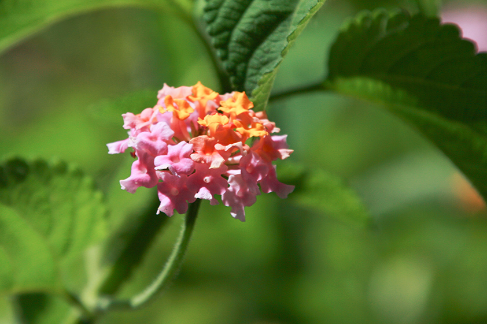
**Question:** Which sits further from the lens, the hairy stem near (165, 272) or the green leaf near (324, 194)? Use a full sentence.
**Answer:** Checking the green leaf near (324, 194) against the hairy stem near (165, 272), the farther from the camera turns out to be the green leaf.

**Question:** What's the as-the-crow-flies distance from the hairy stem near (165, 272) to the green leaf near (324, 194)? A rough figure will do. Use a full sentence.
**Answer:** The hairy stem near (165, 272) and the green leaf near (324, 194) are 5 centimeters apart.

